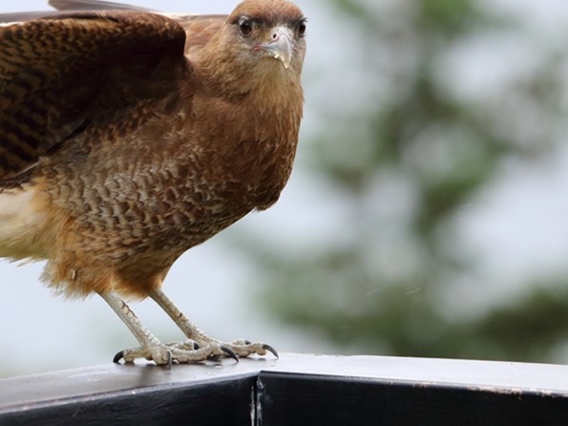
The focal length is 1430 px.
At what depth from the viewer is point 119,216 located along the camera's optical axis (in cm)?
372

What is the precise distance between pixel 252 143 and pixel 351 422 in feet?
6.11

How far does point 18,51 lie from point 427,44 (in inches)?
311

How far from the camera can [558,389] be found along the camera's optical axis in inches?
74.6

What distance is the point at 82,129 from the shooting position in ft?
12.3

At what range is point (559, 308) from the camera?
10.5 m

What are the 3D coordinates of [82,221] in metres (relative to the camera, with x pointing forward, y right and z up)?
(3.74, -0.53, -0.02)

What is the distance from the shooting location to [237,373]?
83.0 inches

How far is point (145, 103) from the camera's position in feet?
12.4

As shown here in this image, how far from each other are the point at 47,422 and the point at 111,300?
80.0 inches

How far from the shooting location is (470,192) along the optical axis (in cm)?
1072

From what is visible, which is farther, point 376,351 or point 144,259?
point 376,351

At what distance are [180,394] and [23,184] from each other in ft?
6.11

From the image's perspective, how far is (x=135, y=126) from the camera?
3.76m

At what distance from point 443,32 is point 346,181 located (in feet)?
4.41

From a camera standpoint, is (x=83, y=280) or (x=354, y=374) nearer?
(x=354, y=374)

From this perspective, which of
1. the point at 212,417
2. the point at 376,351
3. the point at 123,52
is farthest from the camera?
the point at 376,351

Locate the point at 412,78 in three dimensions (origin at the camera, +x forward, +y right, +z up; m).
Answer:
(10.94, 0.97, 1.02)

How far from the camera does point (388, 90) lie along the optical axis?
431 inches

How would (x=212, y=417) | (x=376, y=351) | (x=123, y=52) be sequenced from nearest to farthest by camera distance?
1. (x=212, y=417)
2. (x=123, y=52)
3. (x=376, y=351)

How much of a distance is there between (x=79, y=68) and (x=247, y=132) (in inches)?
19.8

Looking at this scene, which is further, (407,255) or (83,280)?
(407,255)

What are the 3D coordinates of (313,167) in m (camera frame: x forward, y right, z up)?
(10.75, 0.22, 0.34)
